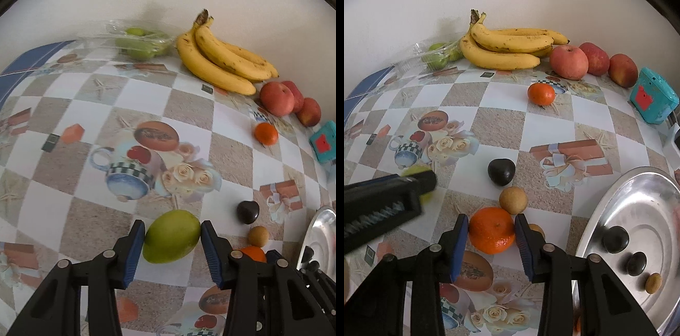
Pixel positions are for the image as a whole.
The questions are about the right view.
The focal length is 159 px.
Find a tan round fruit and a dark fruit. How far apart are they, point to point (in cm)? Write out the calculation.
Tan round fruit: at (513, 200), depth ≈ 13.5 cm
Dark fruit: at (501, 172), depth ≈ 15.1 cm
Gap in the image plane ≈ 2.7 cm
Depth gap = 15.1 - 13.5 = 1.6 cm
Distance = √(gap in the image plane² + depth gap²) = √(2.7² + 1.6²) = 3.1 cm
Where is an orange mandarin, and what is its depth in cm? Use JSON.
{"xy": [492, 230], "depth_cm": 11.9}
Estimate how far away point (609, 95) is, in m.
0.20
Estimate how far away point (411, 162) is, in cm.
19.3
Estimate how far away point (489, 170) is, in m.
0.16
